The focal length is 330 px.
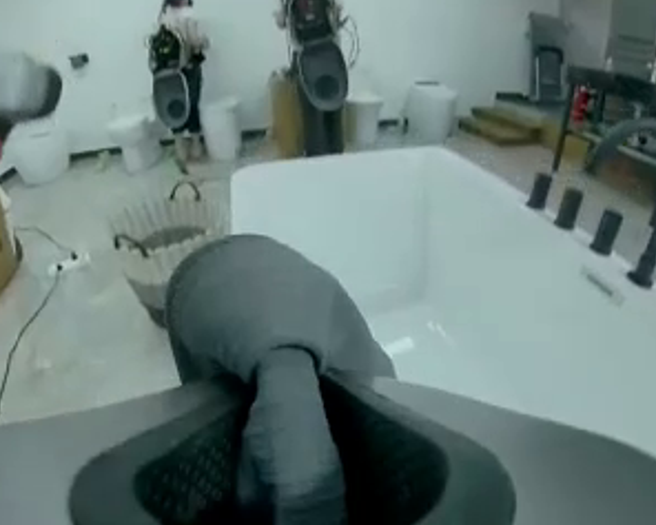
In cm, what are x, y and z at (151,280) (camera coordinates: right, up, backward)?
(-53.8, -6.5, -95.7)

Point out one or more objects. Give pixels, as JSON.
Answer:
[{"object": "cloth", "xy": [258, 337]}]

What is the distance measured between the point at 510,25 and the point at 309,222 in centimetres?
400.6

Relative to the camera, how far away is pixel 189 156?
9.035ft

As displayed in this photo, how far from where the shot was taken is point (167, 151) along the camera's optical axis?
2.902 metres

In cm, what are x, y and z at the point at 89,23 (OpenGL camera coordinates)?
(-222.5, 217.1, -219.3)

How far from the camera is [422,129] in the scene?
3172mm

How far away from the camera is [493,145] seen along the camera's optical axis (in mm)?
2955

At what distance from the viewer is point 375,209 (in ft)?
3.479

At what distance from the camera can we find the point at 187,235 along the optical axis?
120.0cm

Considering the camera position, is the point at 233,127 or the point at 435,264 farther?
the point at 233,127

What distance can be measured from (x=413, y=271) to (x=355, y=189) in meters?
0.346

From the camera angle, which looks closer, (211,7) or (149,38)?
(149,38)

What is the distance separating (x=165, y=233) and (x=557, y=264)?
1244mm

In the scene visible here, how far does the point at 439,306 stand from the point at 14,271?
202.6 cm

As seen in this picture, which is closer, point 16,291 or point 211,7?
point 16,291

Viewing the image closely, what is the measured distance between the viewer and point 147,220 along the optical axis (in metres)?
1.156

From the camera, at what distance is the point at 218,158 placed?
266.5 centimetres
